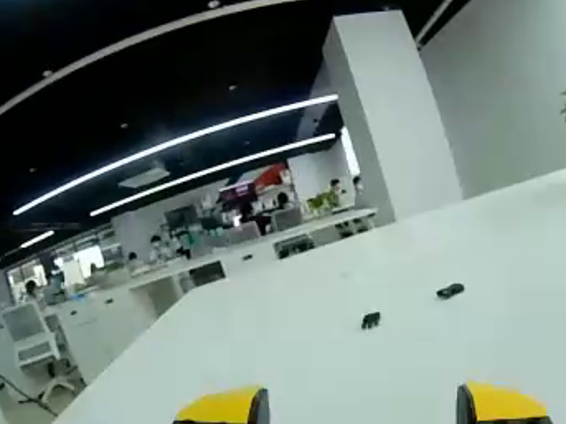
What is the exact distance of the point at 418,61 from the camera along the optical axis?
273.1cm

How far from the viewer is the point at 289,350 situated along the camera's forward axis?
1.234 ft

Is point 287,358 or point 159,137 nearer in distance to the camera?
point 287,358

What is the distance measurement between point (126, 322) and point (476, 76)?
358.5 centimetres

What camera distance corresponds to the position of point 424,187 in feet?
8.71

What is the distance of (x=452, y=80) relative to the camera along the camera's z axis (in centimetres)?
296.5

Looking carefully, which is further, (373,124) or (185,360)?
(373,124)

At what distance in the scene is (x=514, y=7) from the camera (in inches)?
77.01

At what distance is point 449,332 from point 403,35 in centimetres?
311.1

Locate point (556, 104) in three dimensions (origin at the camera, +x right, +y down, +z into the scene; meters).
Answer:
(1.896, -0.818, 1.868)

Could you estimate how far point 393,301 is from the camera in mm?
418

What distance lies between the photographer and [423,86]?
2.72 meters

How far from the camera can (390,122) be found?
2.68m

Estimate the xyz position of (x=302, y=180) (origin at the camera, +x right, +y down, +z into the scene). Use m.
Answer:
(0.282, -0.452, 5.101)

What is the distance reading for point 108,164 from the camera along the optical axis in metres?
4.84

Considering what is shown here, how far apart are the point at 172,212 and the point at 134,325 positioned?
292.4 centimetres

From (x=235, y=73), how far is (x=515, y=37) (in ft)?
9.68

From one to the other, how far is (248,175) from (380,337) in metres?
5.08

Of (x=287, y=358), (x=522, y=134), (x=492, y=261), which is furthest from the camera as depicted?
(x=522, y=134)

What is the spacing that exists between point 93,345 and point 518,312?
9.711 feet

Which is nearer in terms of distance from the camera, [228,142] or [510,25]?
[510,25]

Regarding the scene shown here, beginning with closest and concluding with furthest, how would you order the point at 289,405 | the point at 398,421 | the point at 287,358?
1. the point at 398,421
2. the point at 289,405
3. the point at 287,358

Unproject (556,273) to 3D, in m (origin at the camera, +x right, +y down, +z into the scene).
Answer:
(0.292, 0.064, 0.292)
